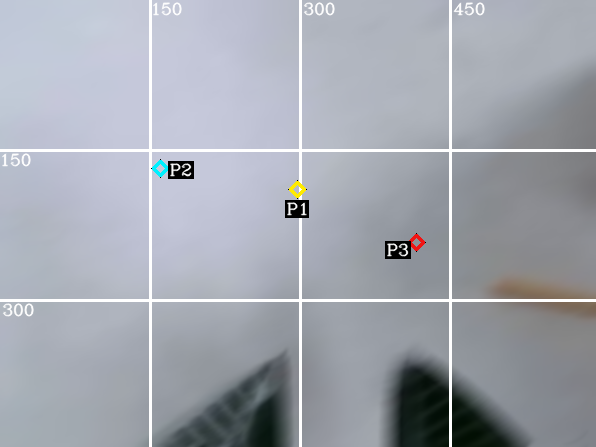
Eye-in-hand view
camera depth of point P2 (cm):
20
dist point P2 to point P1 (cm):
4
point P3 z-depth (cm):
18
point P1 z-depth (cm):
19
